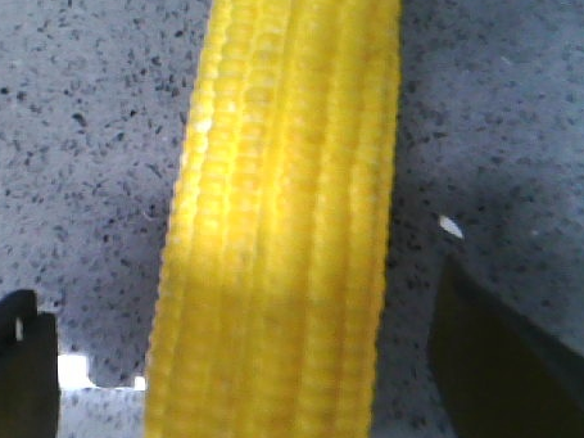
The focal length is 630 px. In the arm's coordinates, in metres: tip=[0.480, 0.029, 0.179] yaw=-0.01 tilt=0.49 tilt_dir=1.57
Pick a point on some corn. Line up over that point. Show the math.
Corn: pixel (262, 356)
Spot straight below the gripper: (244, 322)
Offset right in the image ≈ 0.004 m
Offset up in the image ≈ -0.007 m
Image right, in the arm's axes = (cos(yaw), sin(yaw)) = (cos(-0.01), sin(-0.01)) = (1.000, -0.010)
Image up, in the arm's axes = (-sin(yaw), cos(yaw)) = (0.010, 1.000)
Move = offset right * image right + offset up * image up = 0.004 * (1.000, -0.010) + (-0.007) * (0.010, 1.000) = (0.004, -0.007) m
Target = tip + move = (0.480, 0.029) + (0.004, -0.007) = (0.484, 0.022) m
Distance to move = sqrt(0.004^2 + (-0.007)^2) = 0.008 m
Lined up before the move (within 0.02 m)? 0.008 < 0.02, so yes
